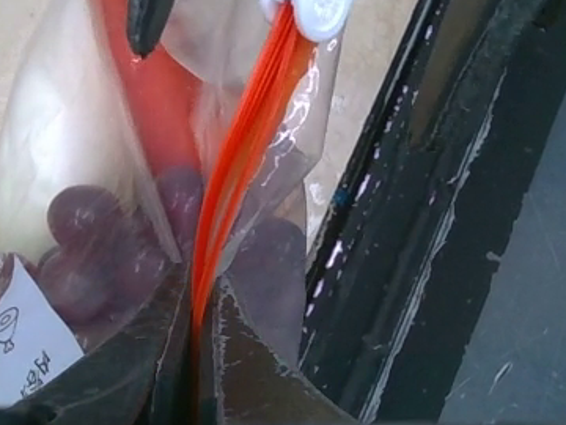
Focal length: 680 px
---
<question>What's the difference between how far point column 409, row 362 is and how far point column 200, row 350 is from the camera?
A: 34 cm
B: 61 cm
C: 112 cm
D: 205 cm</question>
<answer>A: 34 cm</answer>
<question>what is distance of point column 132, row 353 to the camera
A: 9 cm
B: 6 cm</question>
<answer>A: 9 cm</answer>
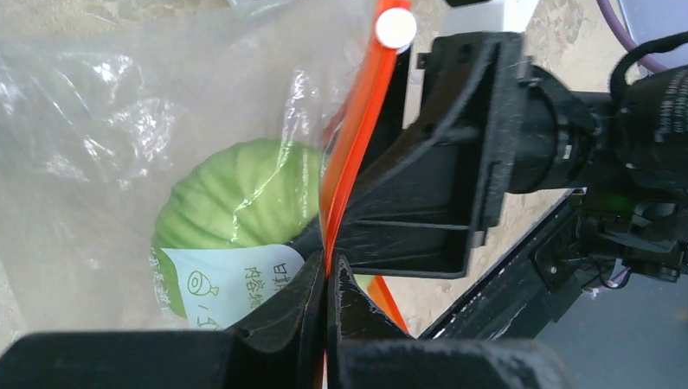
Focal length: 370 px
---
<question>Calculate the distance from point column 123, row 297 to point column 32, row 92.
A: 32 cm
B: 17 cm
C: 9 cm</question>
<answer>B: 17 cm</answer>
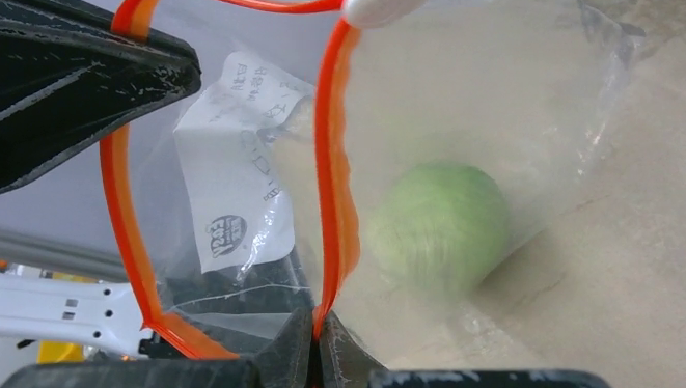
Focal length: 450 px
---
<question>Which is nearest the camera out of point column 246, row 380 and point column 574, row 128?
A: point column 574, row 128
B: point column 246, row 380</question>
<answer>B: point column 246, row 380</answer>
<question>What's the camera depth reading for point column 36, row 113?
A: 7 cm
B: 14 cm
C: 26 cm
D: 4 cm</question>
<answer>B: 14 cm</answer>
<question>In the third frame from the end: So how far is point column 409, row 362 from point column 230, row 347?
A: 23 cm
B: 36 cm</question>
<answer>B: 36 cm</answer>
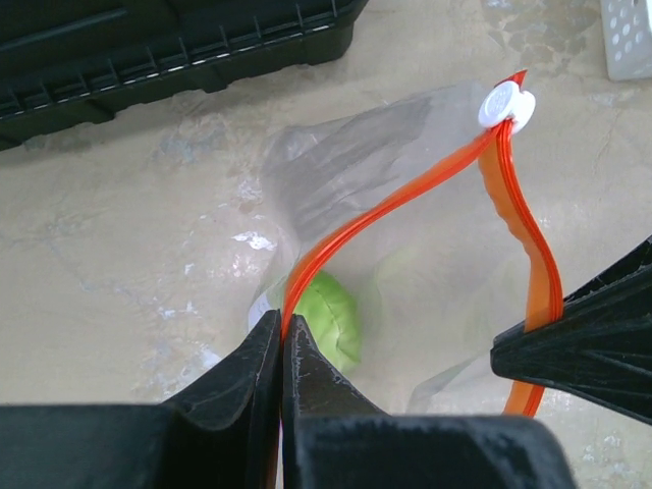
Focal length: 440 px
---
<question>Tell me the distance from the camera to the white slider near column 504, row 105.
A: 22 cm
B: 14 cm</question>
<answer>B: 14 cm</answer>
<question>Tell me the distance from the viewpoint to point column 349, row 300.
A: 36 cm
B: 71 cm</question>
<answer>A: 36 cm</answer>
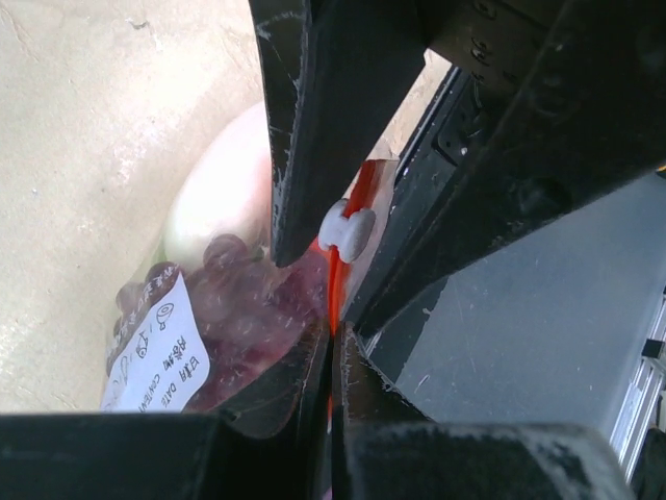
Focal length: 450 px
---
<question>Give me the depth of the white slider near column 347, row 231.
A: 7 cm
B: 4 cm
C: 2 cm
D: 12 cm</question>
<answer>D: 12 cm</answer>
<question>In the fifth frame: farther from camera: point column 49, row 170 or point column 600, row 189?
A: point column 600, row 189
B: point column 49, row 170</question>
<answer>B: point column 49, row 170</answer>
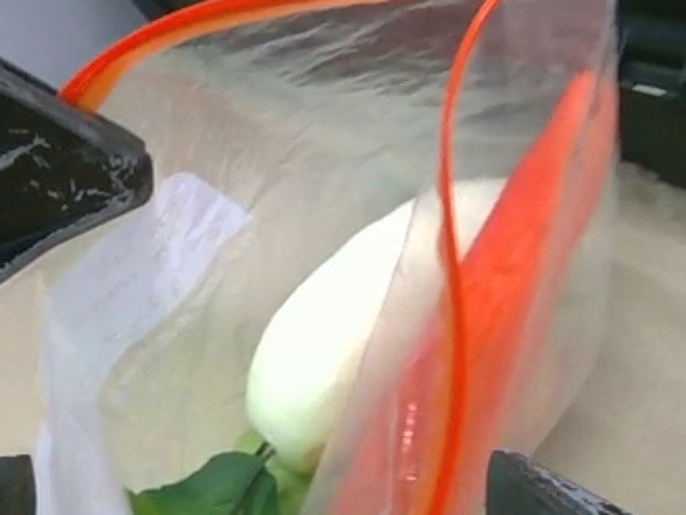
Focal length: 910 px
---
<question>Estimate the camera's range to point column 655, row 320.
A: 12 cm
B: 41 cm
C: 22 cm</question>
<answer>B: 41 cm</answer>
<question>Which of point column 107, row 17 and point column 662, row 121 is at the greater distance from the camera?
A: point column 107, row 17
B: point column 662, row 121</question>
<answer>A: point column 107, row 17</answer>
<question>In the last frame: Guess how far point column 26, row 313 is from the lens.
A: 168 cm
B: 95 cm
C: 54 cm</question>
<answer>C: 54 cm</answer>
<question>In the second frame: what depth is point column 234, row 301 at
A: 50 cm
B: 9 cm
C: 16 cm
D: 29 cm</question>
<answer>C: 16 cm</answer>
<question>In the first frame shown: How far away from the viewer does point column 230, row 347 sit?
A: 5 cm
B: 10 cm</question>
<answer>B: 10 cm</answer>
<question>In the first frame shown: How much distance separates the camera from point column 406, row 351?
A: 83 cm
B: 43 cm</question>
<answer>B: 43 cm</answer>
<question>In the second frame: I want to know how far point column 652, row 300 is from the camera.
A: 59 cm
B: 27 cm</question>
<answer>A: 59 cm</answer>
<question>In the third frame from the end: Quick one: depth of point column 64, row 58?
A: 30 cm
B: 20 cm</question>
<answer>A: 30 cm</answer>
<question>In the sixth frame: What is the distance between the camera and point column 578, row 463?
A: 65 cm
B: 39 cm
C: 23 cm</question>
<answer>B: 39 cm</answer>
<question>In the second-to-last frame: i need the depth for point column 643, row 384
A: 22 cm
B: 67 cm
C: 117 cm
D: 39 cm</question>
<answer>B: 67 cm</answer>
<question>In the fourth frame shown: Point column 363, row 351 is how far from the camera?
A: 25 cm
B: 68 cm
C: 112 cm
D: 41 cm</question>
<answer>D: 41 cm</answer>
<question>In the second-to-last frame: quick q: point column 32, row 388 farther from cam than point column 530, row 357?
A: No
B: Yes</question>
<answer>A: No</answer>
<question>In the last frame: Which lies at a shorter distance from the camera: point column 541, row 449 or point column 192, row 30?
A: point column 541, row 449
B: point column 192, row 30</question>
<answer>B: point column 192, row 30</answer>
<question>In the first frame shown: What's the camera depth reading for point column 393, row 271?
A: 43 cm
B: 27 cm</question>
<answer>A: 43 cm</answer>
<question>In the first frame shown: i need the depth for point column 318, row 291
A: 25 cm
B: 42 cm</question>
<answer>B: 42 cm</answer>
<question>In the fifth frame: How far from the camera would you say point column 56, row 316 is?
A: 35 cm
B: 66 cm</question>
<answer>A: 35 cm</answer>
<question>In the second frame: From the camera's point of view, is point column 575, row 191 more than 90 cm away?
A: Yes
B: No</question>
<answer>B: No</answer>
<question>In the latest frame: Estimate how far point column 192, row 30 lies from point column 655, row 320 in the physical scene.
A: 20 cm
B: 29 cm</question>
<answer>B: 29 cm</answer>
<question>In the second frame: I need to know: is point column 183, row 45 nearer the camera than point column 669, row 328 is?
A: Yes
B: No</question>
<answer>A: Yes</answer>
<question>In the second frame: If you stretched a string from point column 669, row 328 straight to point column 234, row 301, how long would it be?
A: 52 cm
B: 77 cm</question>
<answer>B: 77 cm</answer>
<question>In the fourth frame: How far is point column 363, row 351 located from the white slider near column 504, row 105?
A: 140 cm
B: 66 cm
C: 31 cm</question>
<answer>C: 31 cm</answer>
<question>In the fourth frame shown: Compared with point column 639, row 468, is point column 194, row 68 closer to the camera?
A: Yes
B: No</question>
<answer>A: Yes</answer>
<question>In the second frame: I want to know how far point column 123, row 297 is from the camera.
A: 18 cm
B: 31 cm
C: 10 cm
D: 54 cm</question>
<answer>B: 31 cm</answer>
